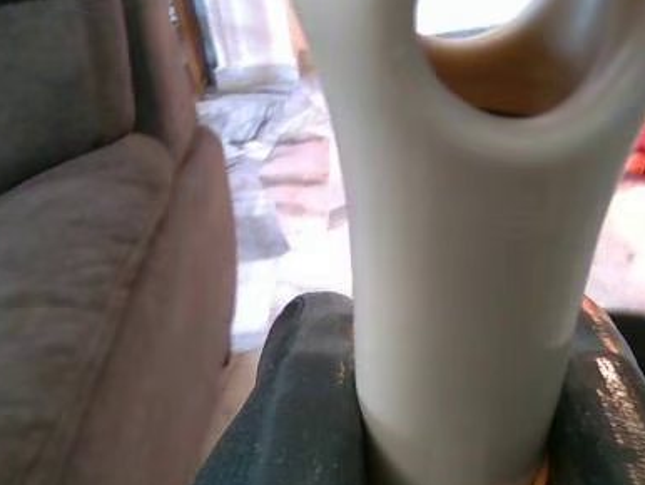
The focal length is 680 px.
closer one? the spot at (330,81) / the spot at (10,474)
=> the spot at (330,81)
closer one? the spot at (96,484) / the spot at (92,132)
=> the spot at (96,484)
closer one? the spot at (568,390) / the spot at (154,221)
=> the spot at (568,390)
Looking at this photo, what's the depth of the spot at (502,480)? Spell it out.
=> six centimetres
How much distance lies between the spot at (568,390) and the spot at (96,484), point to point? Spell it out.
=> fifty-five centimetres
